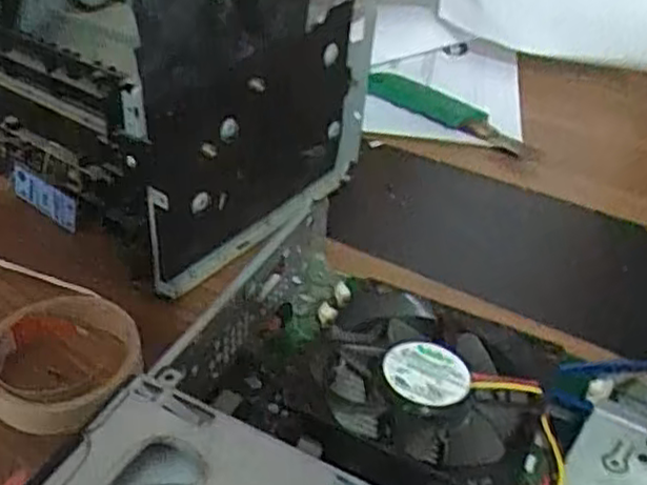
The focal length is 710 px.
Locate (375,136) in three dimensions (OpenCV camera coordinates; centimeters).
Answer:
(4.1, -8.9, 61.1)

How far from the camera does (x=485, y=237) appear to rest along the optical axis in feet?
1.796

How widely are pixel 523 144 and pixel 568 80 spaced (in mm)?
134

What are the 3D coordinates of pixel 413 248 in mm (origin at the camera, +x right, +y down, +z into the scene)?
(63, 5, 527)

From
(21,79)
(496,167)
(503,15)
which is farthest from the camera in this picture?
(503,15)

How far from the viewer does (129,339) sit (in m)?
0.408

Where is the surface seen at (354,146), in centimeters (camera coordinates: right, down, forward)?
(2.1, -7.3, 55.3)

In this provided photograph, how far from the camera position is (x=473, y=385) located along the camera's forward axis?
300mm

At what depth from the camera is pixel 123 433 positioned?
0.254 meters

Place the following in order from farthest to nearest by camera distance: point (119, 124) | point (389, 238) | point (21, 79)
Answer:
point (389, 238) → point (21, 79) → point (119, 124)

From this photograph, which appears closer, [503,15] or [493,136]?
[493,136]

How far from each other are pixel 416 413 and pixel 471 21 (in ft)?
1.812

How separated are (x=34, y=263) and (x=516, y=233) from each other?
1.140 feet

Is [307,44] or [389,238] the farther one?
[389,238]

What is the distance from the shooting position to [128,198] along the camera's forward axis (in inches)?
16.58

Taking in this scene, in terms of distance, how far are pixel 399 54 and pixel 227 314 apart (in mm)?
480

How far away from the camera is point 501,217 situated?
0.548 meters

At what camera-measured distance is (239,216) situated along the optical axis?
47.1 centimetres

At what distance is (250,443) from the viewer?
25.4 cm

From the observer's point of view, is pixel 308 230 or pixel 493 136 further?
pixel 493 136

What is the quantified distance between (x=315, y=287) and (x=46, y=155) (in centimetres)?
19.7

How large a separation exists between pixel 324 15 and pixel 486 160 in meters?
0.219

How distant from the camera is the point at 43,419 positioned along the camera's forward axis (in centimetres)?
34.8
